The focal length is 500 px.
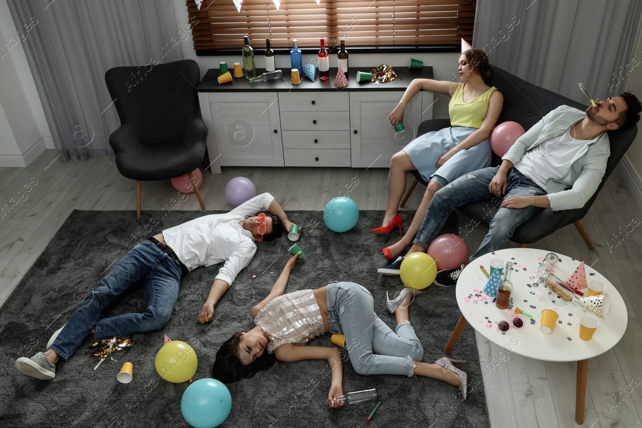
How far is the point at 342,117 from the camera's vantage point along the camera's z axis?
11.4ft

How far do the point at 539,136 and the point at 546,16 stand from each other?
3.56 feet

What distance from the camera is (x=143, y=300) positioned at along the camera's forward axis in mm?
2680

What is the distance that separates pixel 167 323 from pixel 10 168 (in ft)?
7.91

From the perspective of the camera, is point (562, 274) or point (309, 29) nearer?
point (562, 274)

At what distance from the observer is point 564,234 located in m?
3.02

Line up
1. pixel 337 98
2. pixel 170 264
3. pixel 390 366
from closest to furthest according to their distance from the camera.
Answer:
pixel 390 366 → pixel 170 264 → pixel 337 98

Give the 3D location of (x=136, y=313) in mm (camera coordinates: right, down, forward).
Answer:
(-903, 489, 2449)

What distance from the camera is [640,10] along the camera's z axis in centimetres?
307

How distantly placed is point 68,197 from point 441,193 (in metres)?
2.62

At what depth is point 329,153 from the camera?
3658 mm

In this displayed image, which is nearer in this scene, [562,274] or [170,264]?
[562,274]

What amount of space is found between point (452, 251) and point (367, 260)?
500 mm

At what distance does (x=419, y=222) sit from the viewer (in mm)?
2861

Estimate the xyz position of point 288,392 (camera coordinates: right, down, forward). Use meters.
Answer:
(-0.14, 0.77, 2.16)

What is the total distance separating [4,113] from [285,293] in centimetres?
274

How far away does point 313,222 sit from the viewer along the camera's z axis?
3.19m

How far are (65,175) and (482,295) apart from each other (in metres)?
3.25

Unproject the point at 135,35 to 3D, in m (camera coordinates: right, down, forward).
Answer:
(-1.34, -1.28, 3.59)

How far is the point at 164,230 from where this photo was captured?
280 centimetres

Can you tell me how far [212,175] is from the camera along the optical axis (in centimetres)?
381

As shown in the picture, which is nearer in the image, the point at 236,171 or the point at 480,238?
the point at 480,238

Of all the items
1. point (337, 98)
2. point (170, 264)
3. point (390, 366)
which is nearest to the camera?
point (390, 366)
